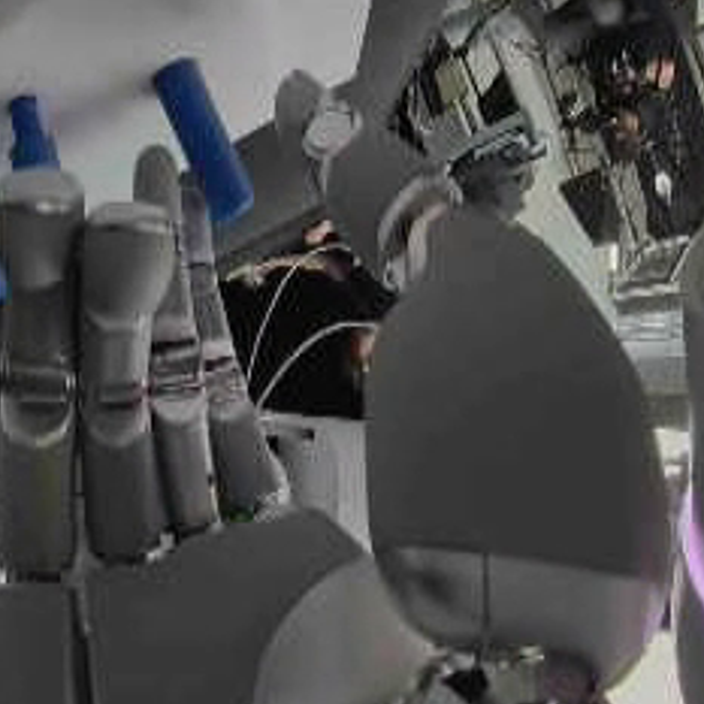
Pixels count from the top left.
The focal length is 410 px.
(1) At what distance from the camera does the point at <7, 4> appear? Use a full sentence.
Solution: The camera depth at the point at <7, 4> is 5.2 cm.
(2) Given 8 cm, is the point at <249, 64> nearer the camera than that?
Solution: No
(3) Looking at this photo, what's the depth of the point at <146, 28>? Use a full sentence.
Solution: Seen from the camera, the point at <146, 28> lies at a depth of 8.9 cm.
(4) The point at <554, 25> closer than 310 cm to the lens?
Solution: Yes
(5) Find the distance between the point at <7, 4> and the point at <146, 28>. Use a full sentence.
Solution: The estimated distance from the point at <146, 28> to the point at <7, 4> is 4.3 cm.
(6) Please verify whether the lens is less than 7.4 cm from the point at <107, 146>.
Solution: No
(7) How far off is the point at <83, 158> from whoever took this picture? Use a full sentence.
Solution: The camera depth at the point at <83, 158> is 12.8 cm.
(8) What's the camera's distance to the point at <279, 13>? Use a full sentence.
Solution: The camera is separated from the point at <279, 13> by 12.2 cm.
